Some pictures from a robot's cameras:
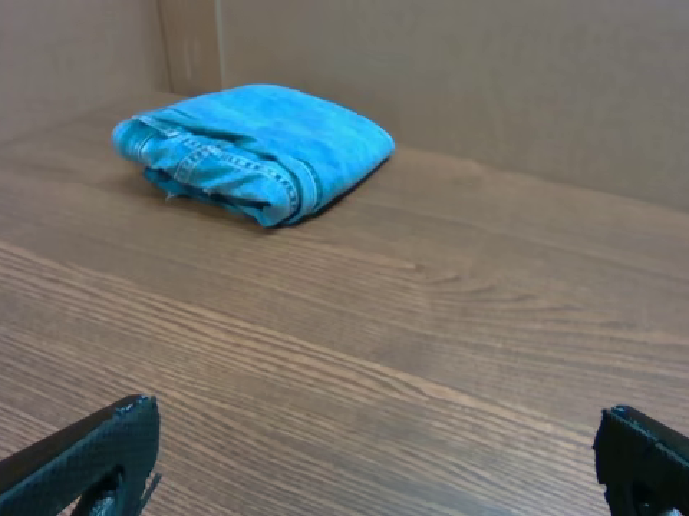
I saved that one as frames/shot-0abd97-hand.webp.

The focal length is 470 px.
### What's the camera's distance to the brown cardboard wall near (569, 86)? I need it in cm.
51.3 cm

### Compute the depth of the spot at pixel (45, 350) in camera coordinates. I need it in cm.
31.1 cm

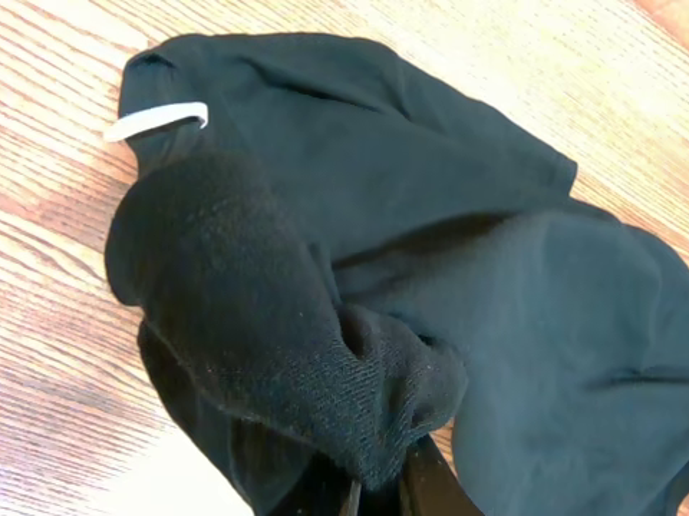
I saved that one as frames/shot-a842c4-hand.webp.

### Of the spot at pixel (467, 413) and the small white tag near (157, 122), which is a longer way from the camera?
the spot at pixel (467, 413)

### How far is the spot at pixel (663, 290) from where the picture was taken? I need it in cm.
37.5 cm

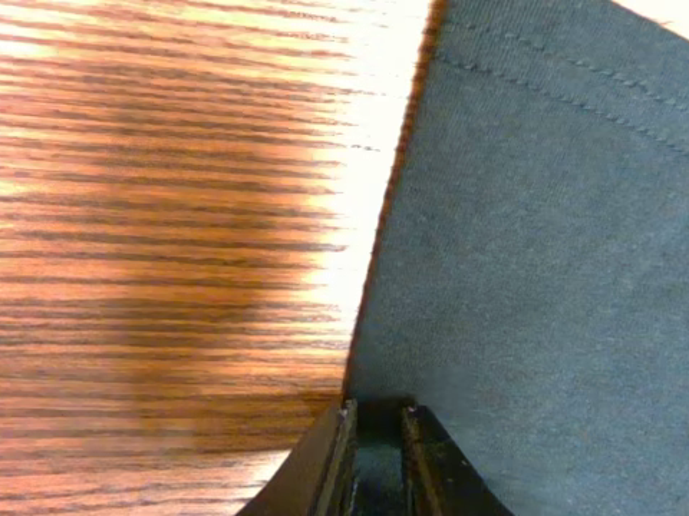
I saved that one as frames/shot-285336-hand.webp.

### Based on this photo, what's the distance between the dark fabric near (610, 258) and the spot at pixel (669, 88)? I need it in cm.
3.8 cm

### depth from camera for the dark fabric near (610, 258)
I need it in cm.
9.7 cm

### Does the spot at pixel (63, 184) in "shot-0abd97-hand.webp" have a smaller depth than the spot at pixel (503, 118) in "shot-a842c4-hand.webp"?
no

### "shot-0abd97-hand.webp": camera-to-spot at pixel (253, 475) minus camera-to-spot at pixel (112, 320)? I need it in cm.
-8.6 cm

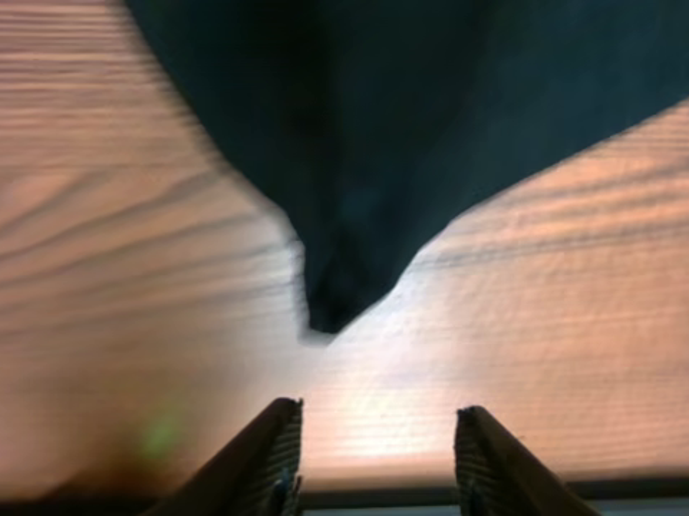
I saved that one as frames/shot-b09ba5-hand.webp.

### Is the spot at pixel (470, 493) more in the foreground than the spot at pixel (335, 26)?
yes

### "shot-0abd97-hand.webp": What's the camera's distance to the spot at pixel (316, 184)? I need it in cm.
43.3 cm

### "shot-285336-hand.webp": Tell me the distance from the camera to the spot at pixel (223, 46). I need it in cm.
8.7 cm

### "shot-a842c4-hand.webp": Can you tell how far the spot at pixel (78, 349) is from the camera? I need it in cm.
26.8 cm

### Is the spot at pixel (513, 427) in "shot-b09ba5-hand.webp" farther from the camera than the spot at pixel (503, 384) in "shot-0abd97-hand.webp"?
no

